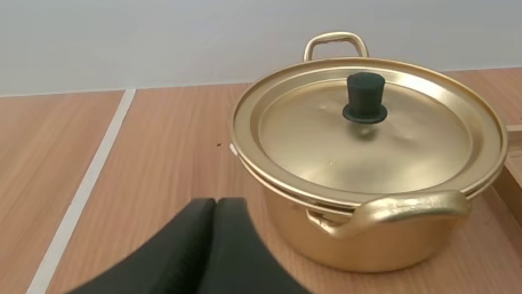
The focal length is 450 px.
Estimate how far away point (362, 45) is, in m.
0.36
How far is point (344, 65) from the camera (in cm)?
34.9
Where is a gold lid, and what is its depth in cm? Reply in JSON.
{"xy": [440, 140], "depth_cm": 26.9}
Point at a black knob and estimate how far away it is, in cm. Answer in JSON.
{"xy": [363, 109], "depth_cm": 27.6}
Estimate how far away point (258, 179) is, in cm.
25.2
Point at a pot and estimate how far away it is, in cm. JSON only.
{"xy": [371, 152], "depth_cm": 25.7}
